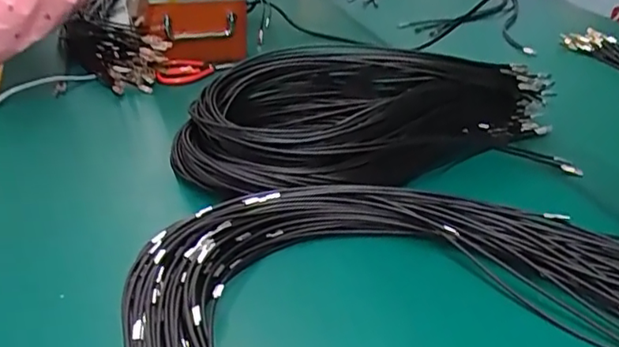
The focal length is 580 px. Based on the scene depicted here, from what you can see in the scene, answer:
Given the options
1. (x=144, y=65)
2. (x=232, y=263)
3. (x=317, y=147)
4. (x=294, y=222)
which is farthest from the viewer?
(x=144, y=65)

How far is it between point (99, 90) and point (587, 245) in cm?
67.4

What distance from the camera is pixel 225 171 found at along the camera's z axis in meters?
0.60

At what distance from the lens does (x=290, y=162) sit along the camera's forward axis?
0.60m

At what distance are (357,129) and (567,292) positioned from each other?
0.869ft

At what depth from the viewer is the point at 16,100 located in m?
0.84

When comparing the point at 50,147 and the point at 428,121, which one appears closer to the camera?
the point at 428,121

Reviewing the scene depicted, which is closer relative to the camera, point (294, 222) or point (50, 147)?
point (294, 222)

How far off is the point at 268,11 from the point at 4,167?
0.55 meters

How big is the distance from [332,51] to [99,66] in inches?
15.81

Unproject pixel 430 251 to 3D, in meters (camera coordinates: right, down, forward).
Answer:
(0.113, 0.073, 0.540)

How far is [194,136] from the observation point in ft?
2.06

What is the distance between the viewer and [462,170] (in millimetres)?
678

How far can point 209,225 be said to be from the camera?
1.725ft

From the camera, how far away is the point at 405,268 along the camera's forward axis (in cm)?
53.0

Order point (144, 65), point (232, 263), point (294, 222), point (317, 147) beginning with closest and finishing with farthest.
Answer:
point (232, 263), point (294, 222), point (317, 147), point (144, 65)

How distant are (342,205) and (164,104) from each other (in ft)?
1.39

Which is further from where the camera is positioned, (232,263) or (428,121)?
(428,121)

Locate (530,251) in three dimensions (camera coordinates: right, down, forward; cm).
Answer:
(20.2, 7.2, 52.9)

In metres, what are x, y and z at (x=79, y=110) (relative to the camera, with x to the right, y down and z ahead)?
(-0.343, -0.095, 0.863)

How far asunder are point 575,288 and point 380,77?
0.35 metres

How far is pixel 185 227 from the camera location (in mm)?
521

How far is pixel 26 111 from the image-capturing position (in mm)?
862
